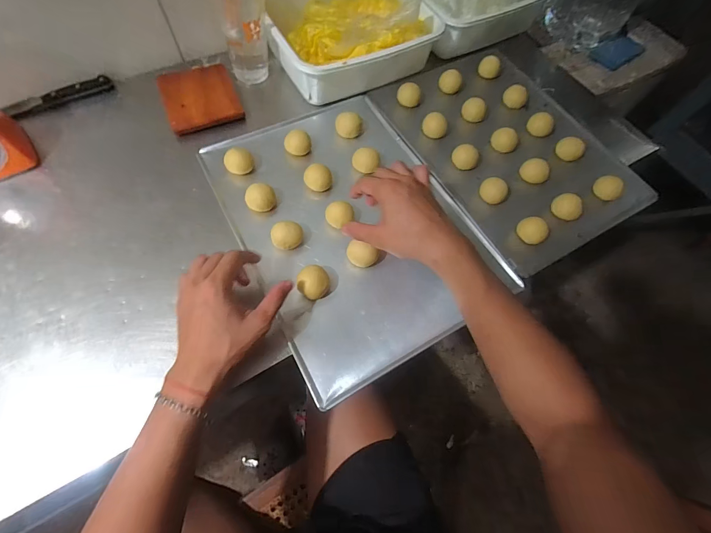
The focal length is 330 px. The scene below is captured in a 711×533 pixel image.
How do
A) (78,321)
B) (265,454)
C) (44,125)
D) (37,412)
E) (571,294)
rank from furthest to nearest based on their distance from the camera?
(571,294) → (265,454) → (44,125) → (78,321) → (37,412)

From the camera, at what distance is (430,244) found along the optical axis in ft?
1.167

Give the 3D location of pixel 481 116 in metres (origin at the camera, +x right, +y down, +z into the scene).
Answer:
(0.233, -0.275, 0.599)

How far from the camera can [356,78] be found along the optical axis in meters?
0.558

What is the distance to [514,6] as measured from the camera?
0.637 meters

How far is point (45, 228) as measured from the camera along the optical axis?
462 millimetres

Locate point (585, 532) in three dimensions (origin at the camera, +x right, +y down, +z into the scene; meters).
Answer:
(0.188, 0.217, 0.265)

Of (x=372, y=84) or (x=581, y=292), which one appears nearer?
(x=372, y=84)

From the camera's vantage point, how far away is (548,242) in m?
0.504

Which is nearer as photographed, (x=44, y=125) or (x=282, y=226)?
(x=282, y=226)

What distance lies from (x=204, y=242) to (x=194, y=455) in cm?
26.7

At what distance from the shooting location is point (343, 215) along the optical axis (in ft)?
1.595

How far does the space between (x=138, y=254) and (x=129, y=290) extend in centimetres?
5.3

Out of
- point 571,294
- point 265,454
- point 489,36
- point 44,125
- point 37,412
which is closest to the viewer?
point 37,412

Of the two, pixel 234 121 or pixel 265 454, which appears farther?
pixel 265 454

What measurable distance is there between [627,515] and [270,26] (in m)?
0.764

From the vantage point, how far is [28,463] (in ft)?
1.112

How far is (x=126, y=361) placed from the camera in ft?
1.273

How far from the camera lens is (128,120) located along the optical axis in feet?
1.822

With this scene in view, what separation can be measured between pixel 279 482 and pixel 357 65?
2.507 feet

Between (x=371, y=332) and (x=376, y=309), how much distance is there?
32 mm

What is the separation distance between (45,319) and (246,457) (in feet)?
2.602

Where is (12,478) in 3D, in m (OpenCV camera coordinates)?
(-0.348, 0.215, 0.331)
